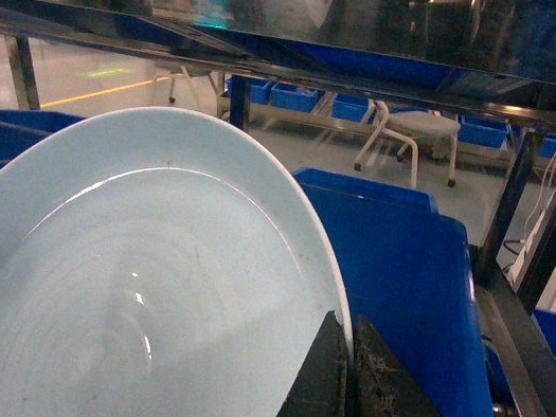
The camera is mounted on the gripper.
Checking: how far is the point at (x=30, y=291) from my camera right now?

Roughly 16.4cm.

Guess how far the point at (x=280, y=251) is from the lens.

Its depth is about 12.5cm.

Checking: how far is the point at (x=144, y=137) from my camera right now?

Maybe 15.2cm.

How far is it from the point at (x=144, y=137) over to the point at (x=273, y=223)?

Around 5.9cm, point to point.

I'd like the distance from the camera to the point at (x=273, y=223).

The point at (x=273, y=223) sits about 12.8cm away.

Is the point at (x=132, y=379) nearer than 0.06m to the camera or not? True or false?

False

